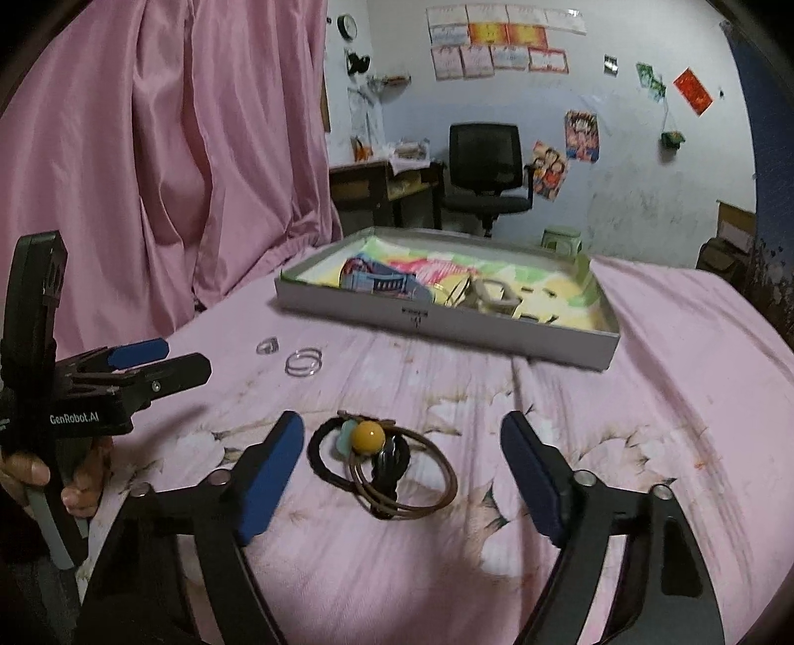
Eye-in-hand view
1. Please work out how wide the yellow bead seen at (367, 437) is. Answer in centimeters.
1.8 centimeters.
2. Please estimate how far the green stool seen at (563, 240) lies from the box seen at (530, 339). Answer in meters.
1.734 meters.
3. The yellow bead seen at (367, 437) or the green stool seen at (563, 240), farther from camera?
The green stool.
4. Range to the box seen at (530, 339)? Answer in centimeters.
22.5 centimeters.
